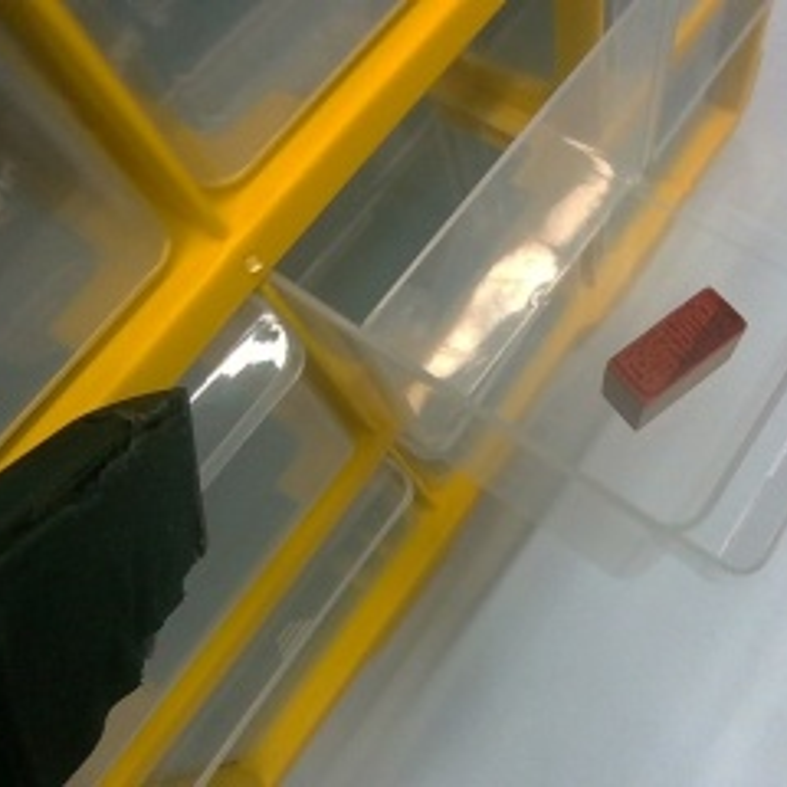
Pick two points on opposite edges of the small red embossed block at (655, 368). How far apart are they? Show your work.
Physical span ≈ 3.9 cm
Edge pixels: (613, 401), (731, 313)
Span in pixels = √((731 − 613)² + (401 − 313)²) = 147 px
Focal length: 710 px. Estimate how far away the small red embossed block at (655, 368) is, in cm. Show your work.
Depth = focal length × physical span ÷ span in pixels = 710 × 3.9 ÷ 147 = 18.8 cm
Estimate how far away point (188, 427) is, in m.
0.08
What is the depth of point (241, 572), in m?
0.18
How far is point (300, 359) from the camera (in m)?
0.15
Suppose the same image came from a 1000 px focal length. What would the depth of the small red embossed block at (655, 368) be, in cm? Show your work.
Depth = focal length × physical span ÷ span in pixels = 1000 × 3.9 ÷ 147 = 26.5 cm
